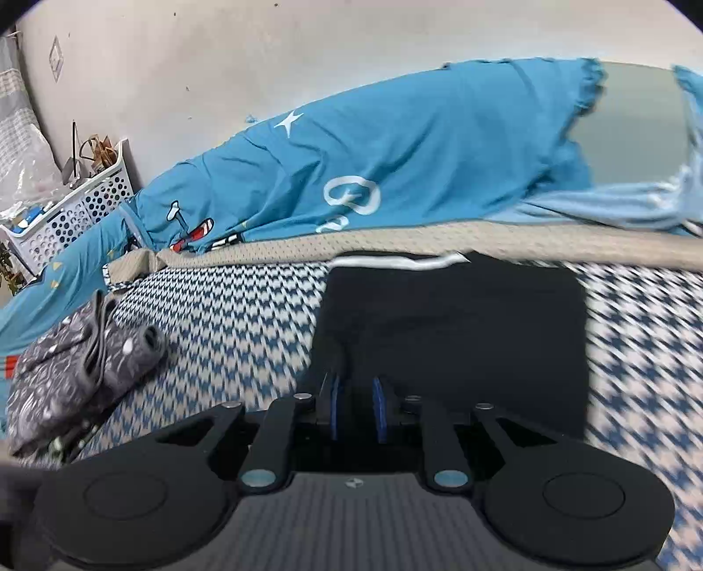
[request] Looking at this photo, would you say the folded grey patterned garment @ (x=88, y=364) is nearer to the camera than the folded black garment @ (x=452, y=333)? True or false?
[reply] False.
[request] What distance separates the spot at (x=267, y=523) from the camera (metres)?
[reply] 0.044
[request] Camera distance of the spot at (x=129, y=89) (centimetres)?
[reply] 51.6
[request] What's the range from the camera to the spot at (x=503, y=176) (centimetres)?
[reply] 25.9
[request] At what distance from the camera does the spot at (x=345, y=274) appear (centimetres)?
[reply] 24.5
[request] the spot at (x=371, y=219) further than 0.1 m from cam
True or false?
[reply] True.
